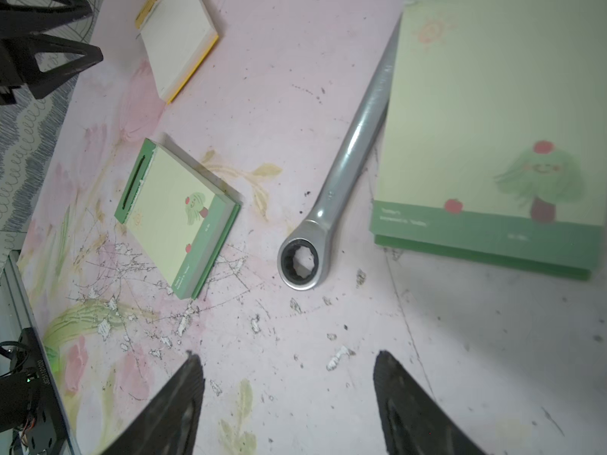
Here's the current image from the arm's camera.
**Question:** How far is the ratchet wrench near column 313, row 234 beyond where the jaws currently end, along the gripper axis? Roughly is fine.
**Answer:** 0.08 metres from the fingertips.

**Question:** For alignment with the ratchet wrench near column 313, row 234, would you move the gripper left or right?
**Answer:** Right, judging by the image.

